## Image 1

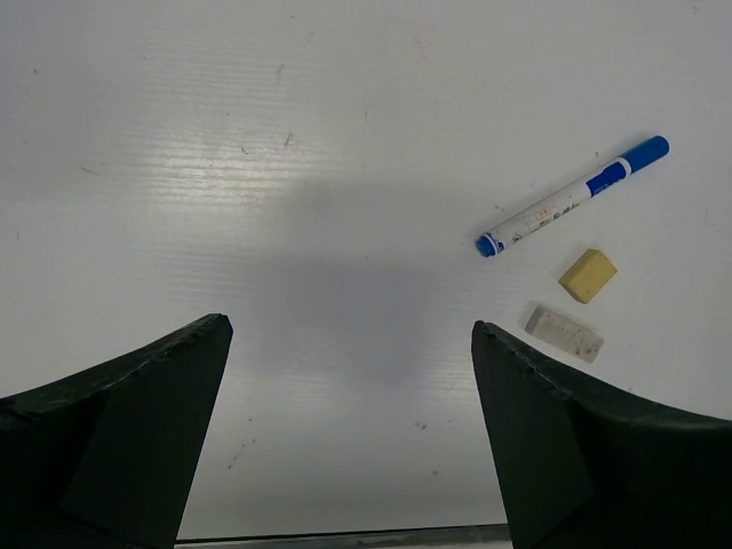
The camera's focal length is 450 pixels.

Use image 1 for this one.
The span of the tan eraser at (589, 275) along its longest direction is 3.6 centimeters.
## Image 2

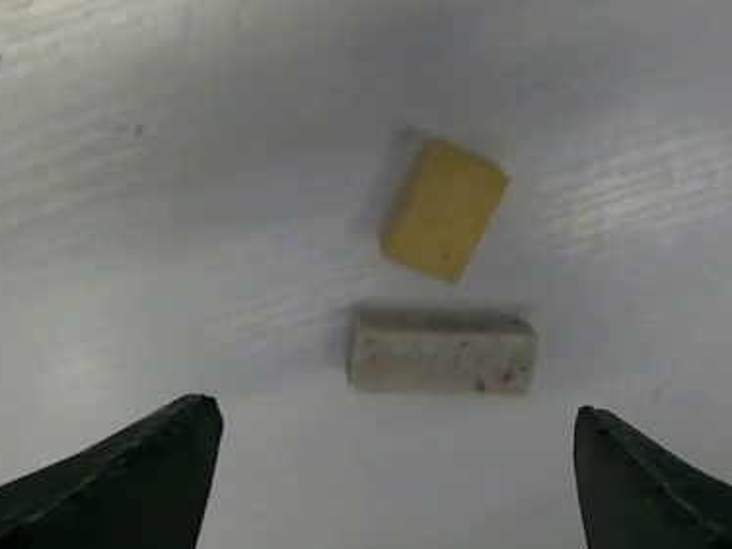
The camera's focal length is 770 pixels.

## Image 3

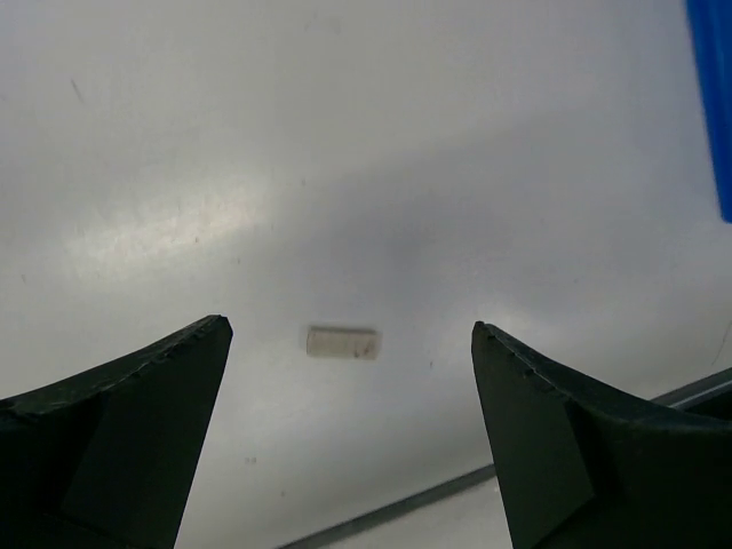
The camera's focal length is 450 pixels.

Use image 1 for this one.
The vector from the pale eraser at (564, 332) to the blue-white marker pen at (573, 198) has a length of 9.1 centimeters.
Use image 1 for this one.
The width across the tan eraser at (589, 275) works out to 2.4 centimeters.
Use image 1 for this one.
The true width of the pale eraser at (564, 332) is 2.2 centimeters.
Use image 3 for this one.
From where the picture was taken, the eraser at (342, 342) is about 34.6 centimeters away.
